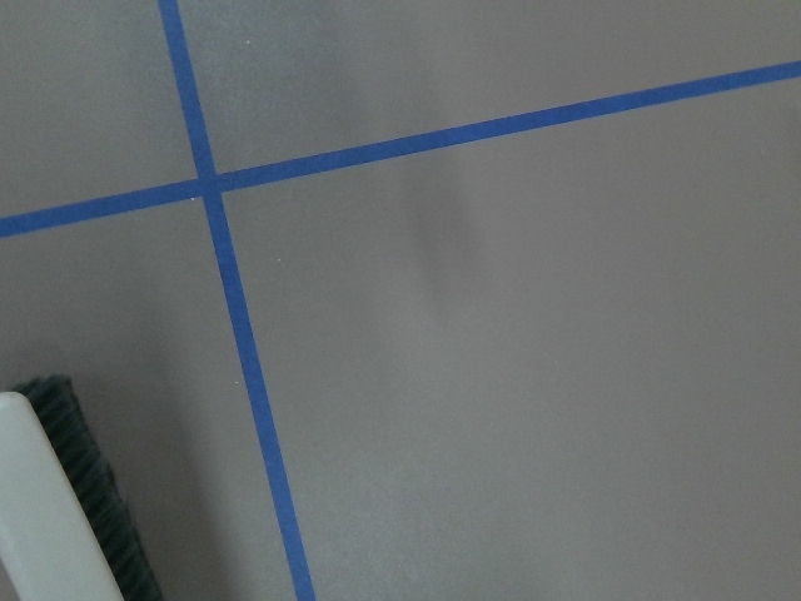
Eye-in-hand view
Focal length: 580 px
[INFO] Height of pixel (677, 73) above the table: 0.0 cm
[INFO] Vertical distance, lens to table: 32.6 cm
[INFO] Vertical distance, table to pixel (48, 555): 5.5 cm
